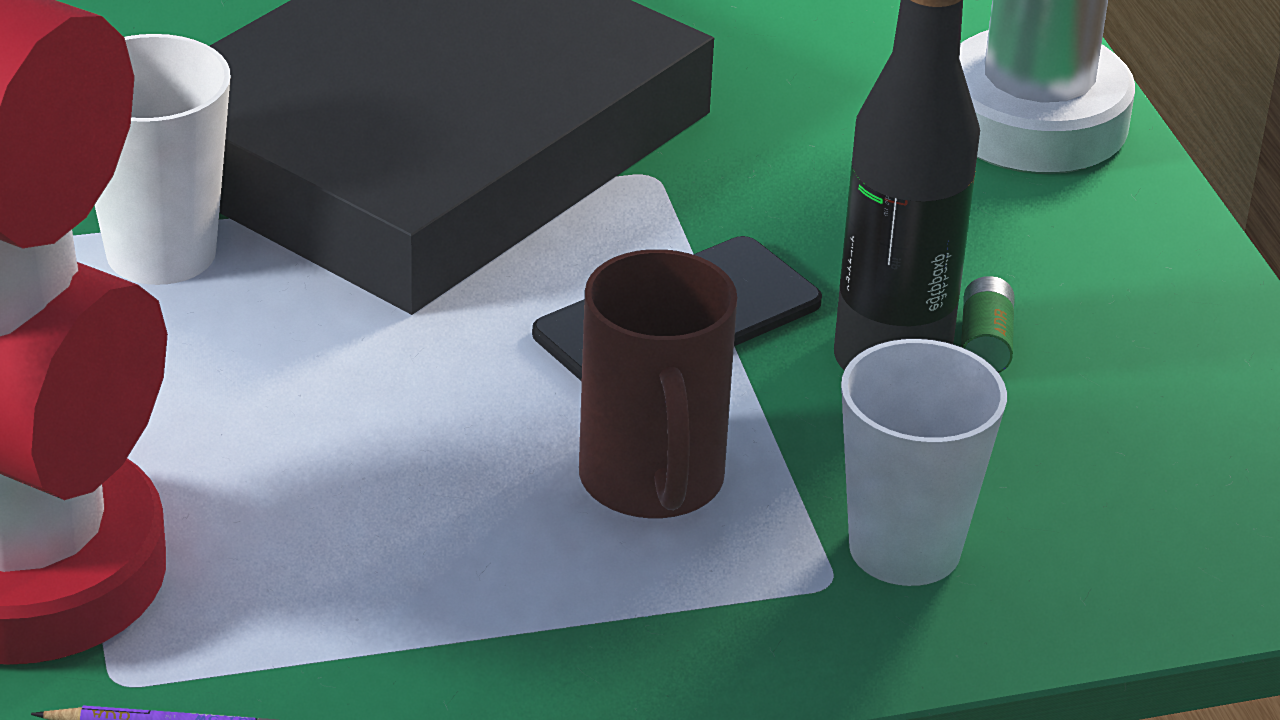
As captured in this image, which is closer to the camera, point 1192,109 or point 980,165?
point 980,165

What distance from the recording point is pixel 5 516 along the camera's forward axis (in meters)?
1.348

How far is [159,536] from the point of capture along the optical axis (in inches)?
54.93

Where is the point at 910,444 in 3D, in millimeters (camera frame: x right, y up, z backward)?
(120, -37, -1370)

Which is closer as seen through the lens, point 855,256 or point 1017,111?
point 855,256

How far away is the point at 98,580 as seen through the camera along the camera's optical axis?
1.365m

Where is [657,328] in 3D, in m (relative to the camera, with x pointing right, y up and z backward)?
(0.008, 0.015, -1.481)

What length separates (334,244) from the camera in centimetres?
159.6

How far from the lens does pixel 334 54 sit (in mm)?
1681

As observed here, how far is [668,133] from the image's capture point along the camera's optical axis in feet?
5.625

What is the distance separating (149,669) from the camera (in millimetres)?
1372

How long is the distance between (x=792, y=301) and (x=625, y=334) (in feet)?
0.681

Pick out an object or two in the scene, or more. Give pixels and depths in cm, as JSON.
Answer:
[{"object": "box", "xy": [443, 126], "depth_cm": 163.0}]

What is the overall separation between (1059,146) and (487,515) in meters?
0.424

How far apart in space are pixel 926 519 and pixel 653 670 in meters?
0.142

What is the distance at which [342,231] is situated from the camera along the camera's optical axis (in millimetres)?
1586

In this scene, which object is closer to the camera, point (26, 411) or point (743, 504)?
point (26, 411)

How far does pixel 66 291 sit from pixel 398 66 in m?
0.413
